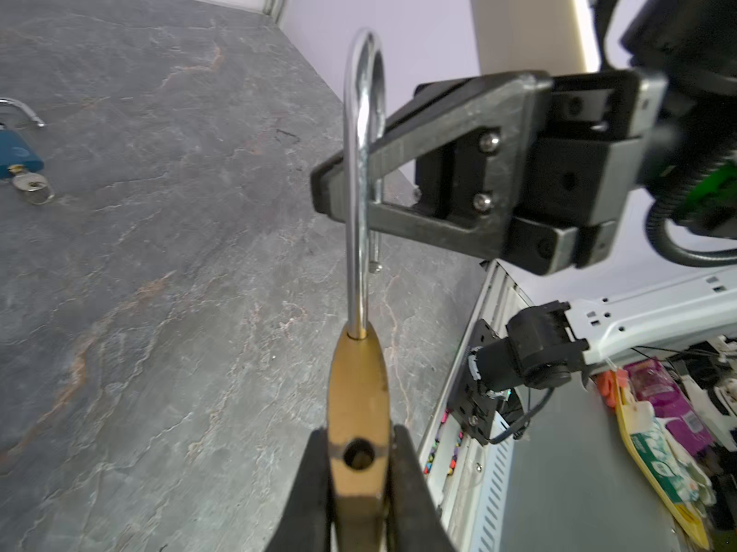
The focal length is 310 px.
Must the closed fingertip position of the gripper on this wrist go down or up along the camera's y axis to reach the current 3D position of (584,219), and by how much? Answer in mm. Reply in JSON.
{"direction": "up", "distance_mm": 68}

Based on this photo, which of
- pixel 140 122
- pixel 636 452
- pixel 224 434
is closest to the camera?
pixel 224 434

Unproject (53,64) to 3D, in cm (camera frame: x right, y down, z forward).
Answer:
(-33.2, -20.8, 30.5)

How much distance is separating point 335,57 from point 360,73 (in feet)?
2.352

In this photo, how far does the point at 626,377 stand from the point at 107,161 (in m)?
1.006

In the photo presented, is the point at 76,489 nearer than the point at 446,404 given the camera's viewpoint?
Yes

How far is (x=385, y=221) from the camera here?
0.391 ft

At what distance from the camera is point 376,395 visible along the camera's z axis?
0.083 metres

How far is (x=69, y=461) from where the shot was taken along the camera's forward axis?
0.619 feet

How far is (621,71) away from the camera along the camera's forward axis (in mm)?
103

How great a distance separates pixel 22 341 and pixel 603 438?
827 millimetres

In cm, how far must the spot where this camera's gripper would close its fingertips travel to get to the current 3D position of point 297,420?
21.7

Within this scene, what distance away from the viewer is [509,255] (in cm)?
13.5

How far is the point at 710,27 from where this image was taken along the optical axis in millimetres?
127

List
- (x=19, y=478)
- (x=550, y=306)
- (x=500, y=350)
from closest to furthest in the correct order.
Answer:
(x=19, y=478), (x=550, y=306), (x=500, y=350)

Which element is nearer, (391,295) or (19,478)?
(19,478)

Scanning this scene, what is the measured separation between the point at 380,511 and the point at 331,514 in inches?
0.43

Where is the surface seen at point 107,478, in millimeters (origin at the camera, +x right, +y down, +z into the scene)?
(-172, 124, 195)

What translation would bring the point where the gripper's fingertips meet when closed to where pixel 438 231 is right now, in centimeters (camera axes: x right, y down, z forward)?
(3.4, -6.6, 3.1)

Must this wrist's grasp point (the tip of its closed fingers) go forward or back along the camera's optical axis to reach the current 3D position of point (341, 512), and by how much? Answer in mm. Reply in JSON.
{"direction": "back", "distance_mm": 31}

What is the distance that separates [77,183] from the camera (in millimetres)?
266

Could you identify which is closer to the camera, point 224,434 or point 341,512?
point 341,512

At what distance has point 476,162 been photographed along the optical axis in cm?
12.2

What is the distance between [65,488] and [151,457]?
45mm

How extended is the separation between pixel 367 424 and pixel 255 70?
60.7 centimetres

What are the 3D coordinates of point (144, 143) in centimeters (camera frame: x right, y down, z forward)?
(-24.7, -13.6, 32.5)

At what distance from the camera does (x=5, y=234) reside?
219 millimetres
